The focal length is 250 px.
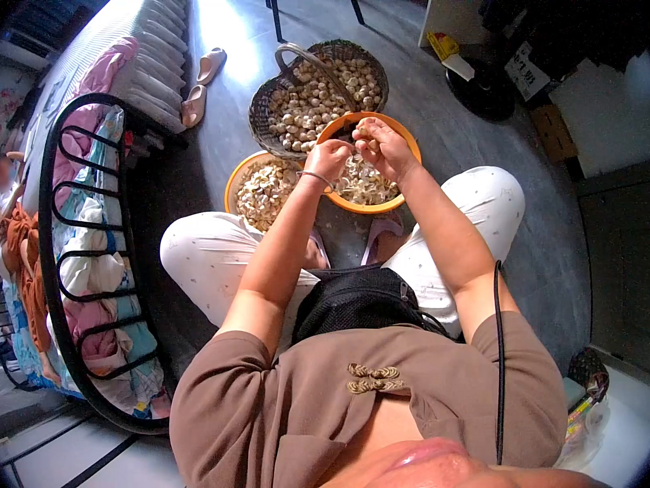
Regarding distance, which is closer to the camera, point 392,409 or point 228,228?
point 392,409

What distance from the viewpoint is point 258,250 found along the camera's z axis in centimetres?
39.5

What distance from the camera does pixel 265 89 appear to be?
746mm

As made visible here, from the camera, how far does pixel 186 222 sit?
0.403 metres

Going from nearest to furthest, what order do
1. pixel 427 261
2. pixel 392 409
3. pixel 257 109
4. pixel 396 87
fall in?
pixel 392 409
pixel 427 261
pixel 257 109
pixel 396 87

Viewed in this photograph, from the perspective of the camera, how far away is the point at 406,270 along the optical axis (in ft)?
1.469

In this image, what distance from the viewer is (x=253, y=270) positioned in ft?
1.276

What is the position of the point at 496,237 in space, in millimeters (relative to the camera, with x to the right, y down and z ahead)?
(295, -14, 357)

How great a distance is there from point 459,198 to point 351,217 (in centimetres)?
48.4

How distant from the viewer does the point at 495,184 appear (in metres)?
0.350

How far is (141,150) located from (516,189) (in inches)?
47.23

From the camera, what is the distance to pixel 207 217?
1.413ft

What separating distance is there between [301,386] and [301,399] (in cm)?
1.6

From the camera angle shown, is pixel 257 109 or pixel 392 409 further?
pixel 257 109

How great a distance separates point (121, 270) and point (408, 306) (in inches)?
23.54

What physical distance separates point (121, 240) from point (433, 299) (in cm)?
72.6

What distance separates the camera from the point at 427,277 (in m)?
0.422

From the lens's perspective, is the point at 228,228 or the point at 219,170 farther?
the point at 219,170

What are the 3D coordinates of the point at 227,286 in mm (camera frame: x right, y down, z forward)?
(-170, 74, 411)

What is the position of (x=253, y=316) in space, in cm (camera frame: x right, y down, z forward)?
(-9.6, 9.6, 31.7)

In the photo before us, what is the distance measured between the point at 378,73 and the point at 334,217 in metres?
0.547

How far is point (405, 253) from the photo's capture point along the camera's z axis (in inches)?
18.37

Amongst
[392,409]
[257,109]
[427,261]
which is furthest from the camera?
[257,109]
